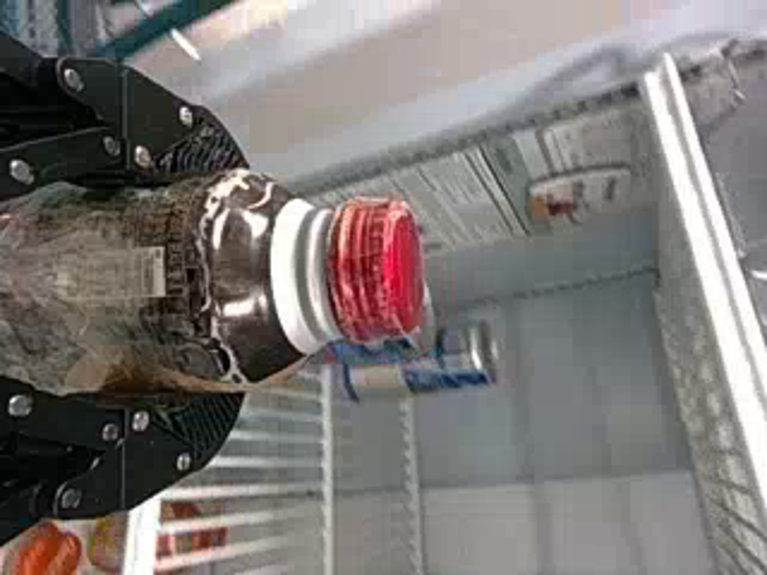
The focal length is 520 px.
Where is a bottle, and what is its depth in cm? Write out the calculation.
Position in the image: (173, 288)
Edge pixels: (200, 179), (205, 390)
Span in pixels = √((205 - 200)² + (390 - 179)²) = 211 px
Actual span ≈ 5.6 cm
Depth = focal length × actual span / span in pixels = 520 × 5.6 / 211 = 13.8 cm
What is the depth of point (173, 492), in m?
0.277
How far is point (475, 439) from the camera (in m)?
0.562
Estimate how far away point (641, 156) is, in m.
0.334
